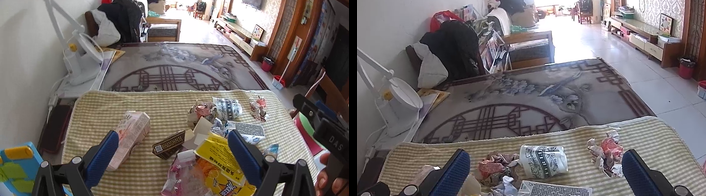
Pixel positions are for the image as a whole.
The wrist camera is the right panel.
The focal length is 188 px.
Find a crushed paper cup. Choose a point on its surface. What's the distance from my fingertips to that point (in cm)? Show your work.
Where the fingertips would meet: at (547, 150), depth ≈ 12.9 cm
Crushed paper cup: at (543, 161), depth ≈ 33.0 cm
Forward = object depth - fingertip depth = 33.0 - 12.9 = 20.1 cm
Right of the fingertips ≈ -0.6 cm
Down from the fingertips ≈ 7.6 cm
Total distance = √(forward² + right² + down²) = √(20.1² + (-0.6)² + 7.6²) = 21.5 cm
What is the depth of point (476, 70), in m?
0.947
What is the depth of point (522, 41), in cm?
206.2
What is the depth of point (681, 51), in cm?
210.9
